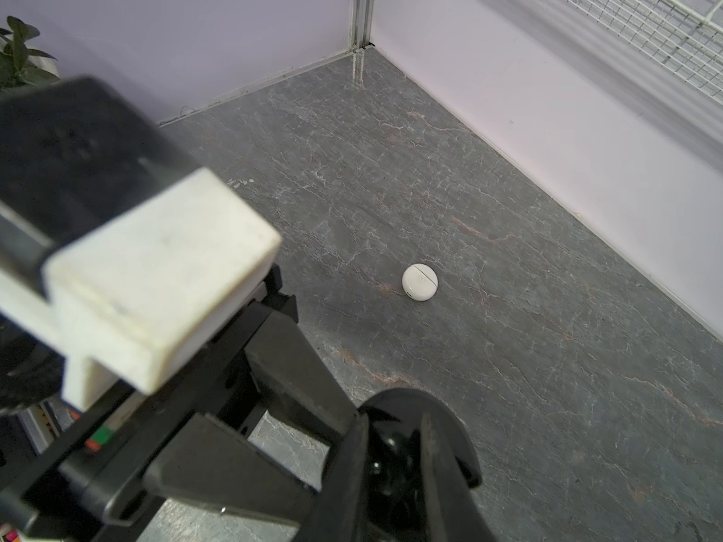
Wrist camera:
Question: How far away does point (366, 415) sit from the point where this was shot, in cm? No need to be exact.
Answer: I'd estimate 9 cm.

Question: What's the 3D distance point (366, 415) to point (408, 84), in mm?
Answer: Looks like 681 mm.

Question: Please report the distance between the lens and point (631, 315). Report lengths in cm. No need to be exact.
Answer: 44 cm, roughly.

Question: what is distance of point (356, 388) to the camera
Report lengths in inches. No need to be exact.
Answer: Close to 14 in.

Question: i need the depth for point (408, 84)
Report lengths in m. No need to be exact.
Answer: It's 0.63 m away.

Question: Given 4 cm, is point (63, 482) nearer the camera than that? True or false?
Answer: false

